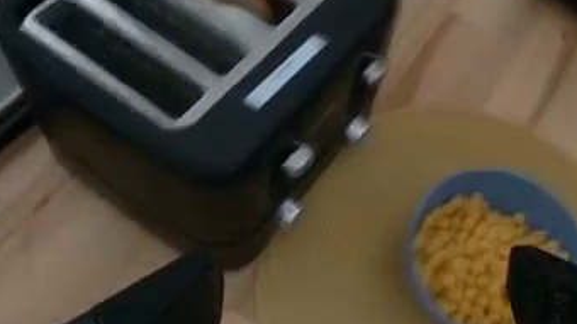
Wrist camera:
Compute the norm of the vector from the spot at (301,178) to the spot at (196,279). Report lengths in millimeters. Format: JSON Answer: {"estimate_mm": 353}
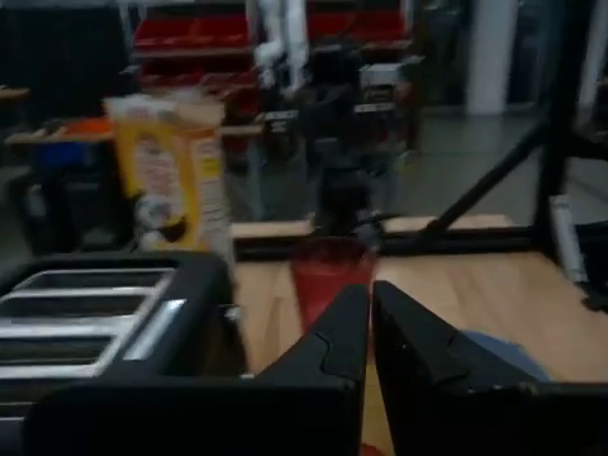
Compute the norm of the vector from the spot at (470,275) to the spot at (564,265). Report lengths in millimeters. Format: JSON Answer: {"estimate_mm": 160}
